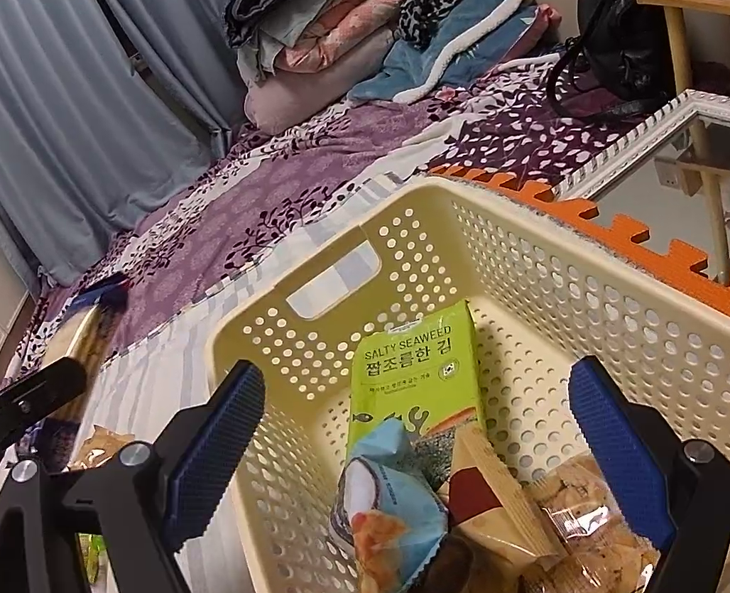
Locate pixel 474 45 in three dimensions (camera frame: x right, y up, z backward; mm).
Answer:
(267, 633, -950)

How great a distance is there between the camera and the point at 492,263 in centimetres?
27.1

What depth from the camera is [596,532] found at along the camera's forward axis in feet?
0.472

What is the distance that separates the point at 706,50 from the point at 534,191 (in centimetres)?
61.7

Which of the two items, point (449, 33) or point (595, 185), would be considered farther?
point (449, 33)

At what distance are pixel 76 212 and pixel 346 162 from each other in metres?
1.142

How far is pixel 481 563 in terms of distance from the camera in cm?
15.1

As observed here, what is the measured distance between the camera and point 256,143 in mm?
1372

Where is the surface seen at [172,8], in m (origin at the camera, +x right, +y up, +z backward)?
(-0.739, 0.999, -1.217)

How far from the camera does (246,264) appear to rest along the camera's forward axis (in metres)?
0.814

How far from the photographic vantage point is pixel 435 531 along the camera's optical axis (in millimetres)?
124

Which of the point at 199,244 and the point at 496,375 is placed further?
the point at 199,244

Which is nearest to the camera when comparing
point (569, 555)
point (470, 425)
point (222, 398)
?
point (222, 398)

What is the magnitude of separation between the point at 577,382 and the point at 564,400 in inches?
5.95

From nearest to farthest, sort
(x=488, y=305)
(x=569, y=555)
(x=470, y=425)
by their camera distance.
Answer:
(x=569, y=555)
(x=470, y=425)
(x=488, y=305)

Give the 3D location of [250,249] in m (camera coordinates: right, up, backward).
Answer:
(-0.233, 0.090, -0.862)

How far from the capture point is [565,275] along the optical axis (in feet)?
0.629

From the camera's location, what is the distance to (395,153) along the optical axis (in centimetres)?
83.5

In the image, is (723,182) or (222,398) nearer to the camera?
(222,398)

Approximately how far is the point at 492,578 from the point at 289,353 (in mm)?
205

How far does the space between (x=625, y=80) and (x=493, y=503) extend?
0.704 meters

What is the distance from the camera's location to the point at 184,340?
58.4 cm

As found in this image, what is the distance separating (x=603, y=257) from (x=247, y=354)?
0.230m
